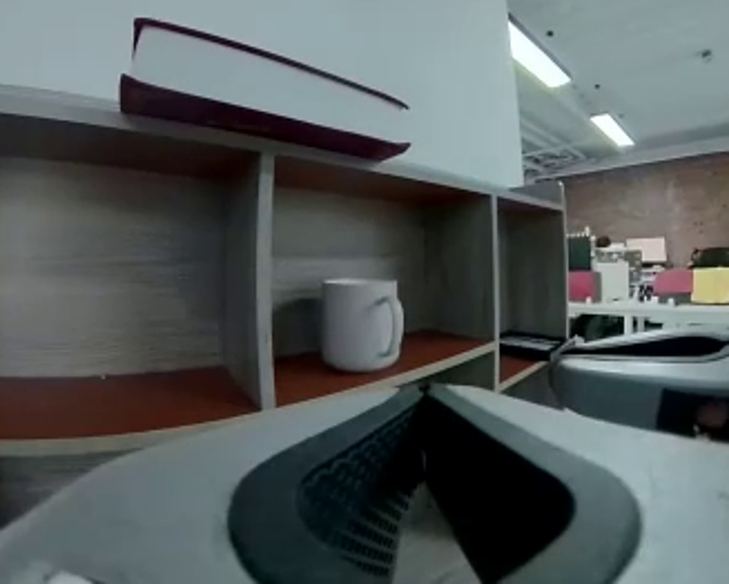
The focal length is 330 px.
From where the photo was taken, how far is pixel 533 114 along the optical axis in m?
3.039

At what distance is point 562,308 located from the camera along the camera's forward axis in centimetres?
58.1

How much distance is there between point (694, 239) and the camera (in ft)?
10.071

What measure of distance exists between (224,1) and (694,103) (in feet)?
14.609

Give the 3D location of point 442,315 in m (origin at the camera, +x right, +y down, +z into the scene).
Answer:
(0.120, 0.039, 0.519)

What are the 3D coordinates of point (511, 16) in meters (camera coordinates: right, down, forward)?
(0.755, -1.484, 1.318)

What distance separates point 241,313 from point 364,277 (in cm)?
20.9

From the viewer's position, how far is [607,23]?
1.514m

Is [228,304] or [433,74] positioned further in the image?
[433,74]

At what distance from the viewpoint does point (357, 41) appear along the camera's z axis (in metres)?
0.426

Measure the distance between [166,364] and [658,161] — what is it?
17.506 ft

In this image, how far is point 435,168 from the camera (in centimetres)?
53.5

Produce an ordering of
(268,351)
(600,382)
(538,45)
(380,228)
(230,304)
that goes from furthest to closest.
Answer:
(538,45), (380,228), (230,304), (268,351), (600,382)

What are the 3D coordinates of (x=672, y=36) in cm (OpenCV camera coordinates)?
(231.7, -189.3, 141.9)

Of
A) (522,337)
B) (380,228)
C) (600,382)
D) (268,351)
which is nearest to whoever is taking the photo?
(600,382)

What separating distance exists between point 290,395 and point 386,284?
14.0 centimetres

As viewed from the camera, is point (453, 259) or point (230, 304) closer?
point (230, 304)

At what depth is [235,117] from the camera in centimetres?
20.9

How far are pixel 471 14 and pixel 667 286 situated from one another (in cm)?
213.0

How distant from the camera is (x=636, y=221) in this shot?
360.3 centimetres

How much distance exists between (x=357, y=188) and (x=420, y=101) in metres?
0.248

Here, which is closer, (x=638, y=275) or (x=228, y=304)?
(x=228, y=304)

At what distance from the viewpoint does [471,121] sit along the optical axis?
22.91 inches
